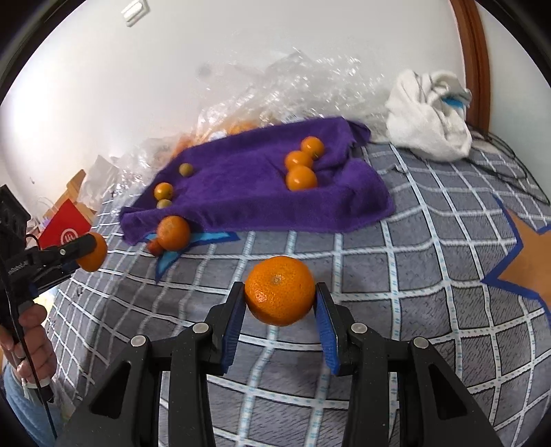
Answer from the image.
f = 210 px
Comparing the surface at 281,396 and the surface at 436,134, the more distant object is the surface at 436,134.
The range from the camera to the surface at 380,138 is 11 inches.
The distance from the camera to the crumpled white cloth @ 430,117 is 7 inches.
The picture puts the surface at 335,200 at a depth of 7 inches.
The 3D distance between the surface at 436,134 and the crumpled white cloth @ 430,117 comes to 1 inch.
The camera sees the surface at 240,222 at a depth of 9 inches.
The surface at 311,290 is at a depth of 4 inches.
